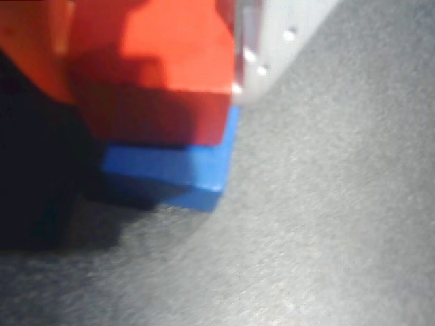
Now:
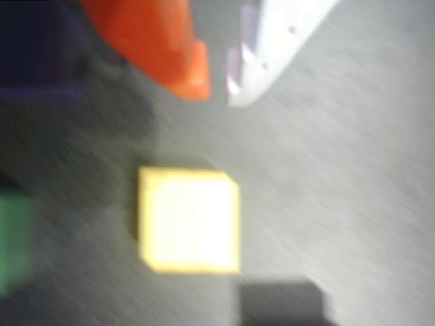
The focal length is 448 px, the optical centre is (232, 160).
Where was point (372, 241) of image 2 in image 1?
[292, 255]
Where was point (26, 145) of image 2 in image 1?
out of view
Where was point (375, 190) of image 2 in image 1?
[298, 166]
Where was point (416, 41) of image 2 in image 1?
out of view
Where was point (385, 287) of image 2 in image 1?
out of view
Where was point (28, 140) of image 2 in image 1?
out of view
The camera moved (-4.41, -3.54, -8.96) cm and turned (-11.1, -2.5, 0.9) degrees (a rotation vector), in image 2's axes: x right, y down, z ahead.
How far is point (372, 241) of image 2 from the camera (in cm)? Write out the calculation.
In image 1: (292, 255)
Lens distortion: small
Corrected for the turn = (292, 255) rotated by (11.1, 2.5, -0.9) degrees = (311, 166)
Disparity in y = 166 - 241 = -75 px
Pixels from centre = 166 - 160 = 6 px
Depth = (focal length * move down - pixels from centre * move ahead) / disparity = (448 * (-3.54) - 6 * (-8.96)) / (-75) = (-1585.92 - (-53.76)) / (-75) = -1532.16 / (-75) = 20.4 cm
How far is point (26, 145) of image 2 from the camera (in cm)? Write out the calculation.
In image 1: out of view, so can't triangulate
Depth ~ 16.2 cm
